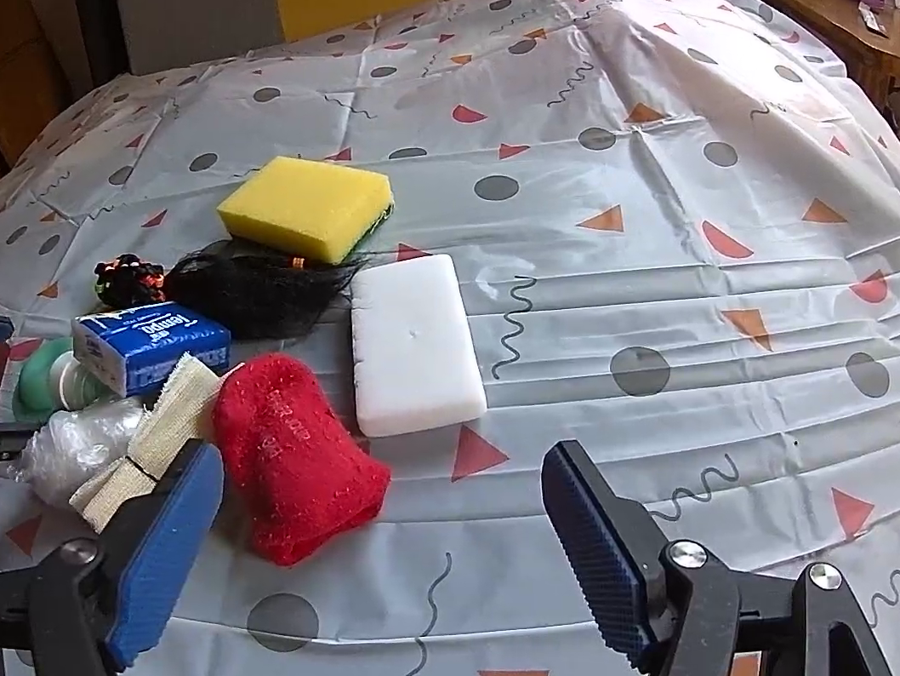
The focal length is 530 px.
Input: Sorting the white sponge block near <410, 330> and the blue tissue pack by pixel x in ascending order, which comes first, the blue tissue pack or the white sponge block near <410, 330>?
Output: The blue tissue pack
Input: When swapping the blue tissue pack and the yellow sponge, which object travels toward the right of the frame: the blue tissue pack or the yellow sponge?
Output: The blue tissue pack
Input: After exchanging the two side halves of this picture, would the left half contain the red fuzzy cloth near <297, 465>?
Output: No
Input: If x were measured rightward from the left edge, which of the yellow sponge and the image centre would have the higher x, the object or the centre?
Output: The centre
